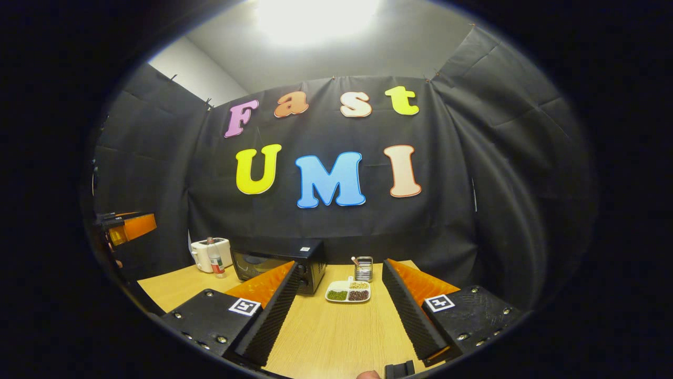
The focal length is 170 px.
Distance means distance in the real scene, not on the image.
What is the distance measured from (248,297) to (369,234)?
776mm

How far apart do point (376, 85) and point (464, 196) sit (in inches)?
38.92

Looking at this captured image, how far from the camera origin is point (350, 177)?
2.754 ft

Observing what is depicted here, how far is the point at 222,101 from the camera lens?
1.67 m

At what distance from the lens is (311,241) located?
69.8cm

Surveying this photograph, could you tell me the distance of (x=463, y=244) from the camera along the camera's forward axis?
68.8cm

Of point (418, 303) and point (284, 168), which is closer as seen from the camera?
point (418, 303)

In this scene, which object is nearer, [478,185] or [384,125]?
[478,185]

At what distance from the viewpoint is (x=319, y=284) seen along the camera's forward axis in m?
0.60

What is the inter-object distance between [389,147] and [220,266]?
1075 mm

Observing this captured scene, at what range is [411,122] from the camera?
33.27 inches

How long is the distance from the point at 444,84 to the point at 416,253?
1.28m

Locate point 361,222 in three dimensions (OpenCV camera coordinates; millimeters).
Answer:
(118, 164, 819)

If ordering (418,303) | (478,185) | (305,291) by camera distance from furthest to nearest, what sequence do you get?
(478,185)
(305,291)
(418,303)

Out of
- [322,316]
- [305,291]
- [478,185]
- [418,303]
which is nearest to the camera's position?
[418,303]

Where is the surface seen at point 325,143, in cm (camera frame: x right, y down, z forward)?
(-7.0, -31.3, 89.0)

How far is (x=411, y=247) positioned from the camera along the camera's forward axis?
776 millimetres

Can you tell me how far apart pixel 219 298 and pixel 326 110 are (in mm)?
1086

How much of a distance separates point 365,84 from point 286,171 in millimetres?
871

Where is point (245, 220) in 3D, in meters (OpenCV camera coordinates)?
(-0.559, 0.188, 0.891)

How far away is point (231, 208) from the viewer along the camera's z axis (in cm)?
90.3

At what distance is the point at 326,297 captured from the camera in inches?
18.80
